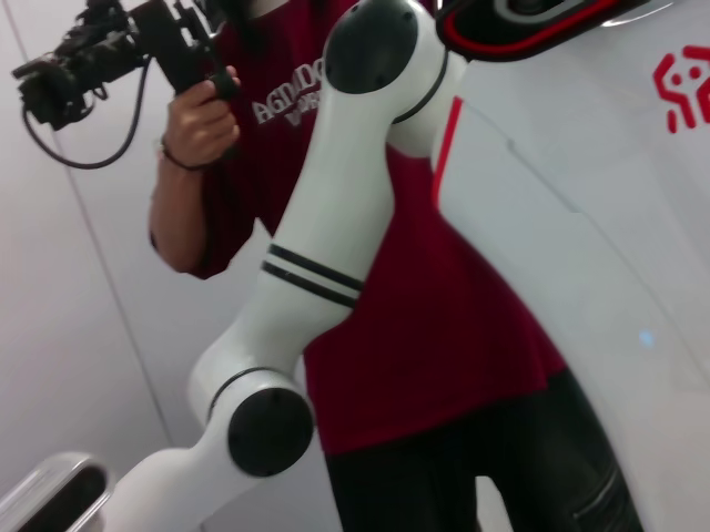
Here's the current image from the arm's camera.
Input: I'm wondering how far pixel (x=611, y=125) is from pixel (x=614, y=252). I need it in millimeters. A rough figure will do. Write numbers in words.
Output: Sixty millimetres.
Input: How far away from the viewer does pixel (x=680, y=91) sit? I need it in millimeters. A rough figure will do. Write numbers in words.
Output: Two hundred forty-eight millimetres.
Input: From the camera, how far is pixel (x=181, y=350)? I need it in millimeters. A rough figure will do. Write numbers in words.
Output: One thousand three hundred thirty-four millimetres.
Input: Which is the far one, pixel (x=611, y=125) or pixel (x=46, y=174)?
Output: Pixel (x=46, y=174).
